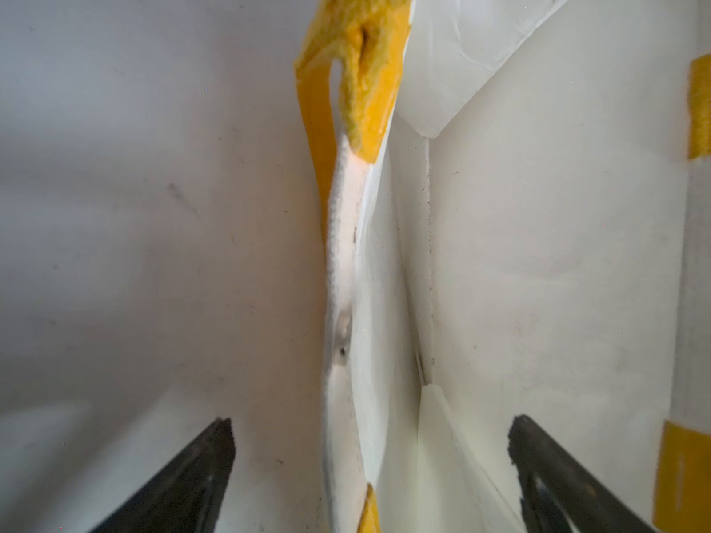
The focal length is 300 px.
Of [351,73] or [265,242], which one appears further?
[265,242]

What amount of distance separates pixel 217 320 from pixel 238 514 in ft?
0.25

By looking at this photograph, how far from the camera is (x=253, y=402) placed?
14.5cm

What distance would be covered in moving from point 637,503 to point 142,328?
0.27m

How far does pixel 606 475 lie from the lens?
0.18 meters

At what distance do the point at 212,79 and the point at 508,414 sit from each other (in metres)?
0.28

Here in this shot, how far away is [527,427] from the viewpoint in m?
0.08

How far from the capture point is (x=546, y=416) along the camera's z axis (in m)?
0.21

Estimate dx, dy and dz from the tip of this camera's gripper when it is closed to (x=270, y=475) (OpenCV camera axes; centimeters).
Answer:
(-4.5, 4.5, 5.2)

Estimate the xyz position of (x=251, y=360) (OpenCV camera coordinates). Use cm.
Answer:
(-5.0, 4.3, 14.8)

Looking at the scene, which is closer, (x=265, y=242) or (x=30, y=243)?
(x=30, y=243)

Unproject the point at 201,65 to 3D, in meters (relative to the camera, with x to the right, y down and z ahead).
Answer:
(-0.075, -0.092, 0.148)

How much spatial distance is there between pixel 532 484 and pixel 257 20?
0.26 metres

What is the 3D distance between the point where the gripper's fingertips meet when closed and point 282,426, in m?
0.08

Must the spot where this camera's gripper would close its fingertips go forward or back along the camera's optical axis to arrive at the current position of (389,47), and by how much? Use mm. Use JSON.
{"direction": "back", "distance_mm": 26}

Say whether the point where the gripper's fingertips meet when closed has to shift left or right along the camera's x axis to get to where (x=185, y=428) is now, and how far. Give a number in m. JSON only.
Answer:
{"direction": "left", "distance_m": 0.068}

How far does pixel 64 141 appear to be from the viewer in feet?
0.32

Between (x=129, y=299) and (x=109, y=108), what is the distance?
65mm

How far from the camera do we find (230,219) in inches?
5.87

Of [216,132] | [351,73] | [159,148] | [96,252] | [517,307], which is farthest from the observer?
[517,307]

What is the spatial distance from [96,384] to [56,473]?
0.070 feet

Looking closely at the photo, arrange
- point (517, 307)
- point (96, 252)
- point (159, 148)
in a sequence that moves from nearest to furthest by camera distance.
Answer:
point (96, 252) < point (159, 148) < point (517, 307)

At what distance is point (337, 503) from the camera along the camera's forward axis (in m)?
0.08

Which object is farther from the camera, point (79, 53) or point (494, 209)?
point (494, 209)

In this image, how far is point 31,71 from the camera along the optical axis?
0.09 metres

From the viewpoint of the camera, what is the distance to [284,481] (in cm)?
15.4

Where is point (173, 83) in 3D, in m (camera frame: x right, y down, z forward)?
(-0.080, -0.076, 0.133)
